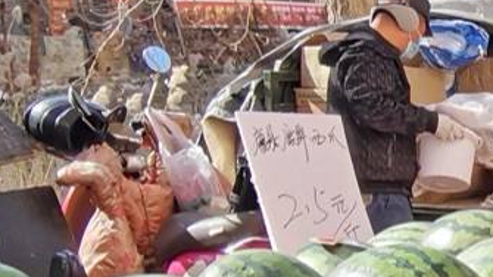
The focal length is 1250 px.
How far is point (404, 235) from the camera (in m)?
3.42
